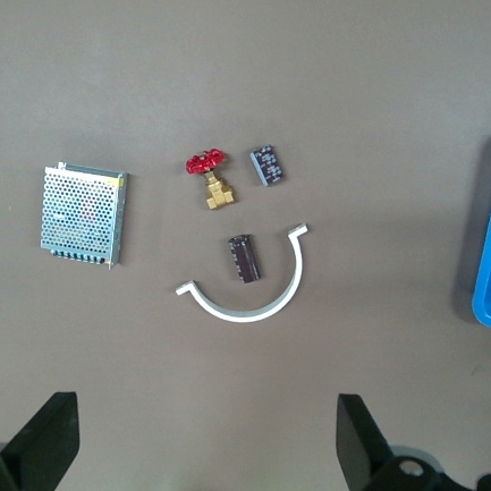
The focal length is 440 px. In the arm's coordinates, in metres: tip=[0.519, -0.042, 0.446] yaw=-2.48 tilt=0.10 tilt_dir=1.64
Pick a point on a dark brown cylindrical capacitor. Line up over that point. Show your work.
Dark brown cylindrical capacitor: pixel (239, 244)
Spot straight below the gripper: (245, 243)
Gap right in the picture ≈ -0.007 m
Gap up in the picture ≈ -0.001 m
Picture right, in the arm's axes = (cos(yaw), sin(yaw)) = (cos(-2.48), sin(-2.48)) = (-0.789, -0.614)
Picture up, in the arm's axes = (-sin(yaw), cos(yaw)) = (0.614, -0.789)
Move = gap right × picture right + gap up × picture up = -0.007 × (-0.789, -0.614) + (-0.001) × (0.614, -0.789) = (0.005, 0.005) m
Target = tip + move = (0.519, -0.042) + (0.005, 0.005) = (0.524, -0.037) m
Distance to move = √(0.005² + 0.005²) = 0.007 m
Lined up already (within 0.02 m)? 0.007 < 0.02, so yes
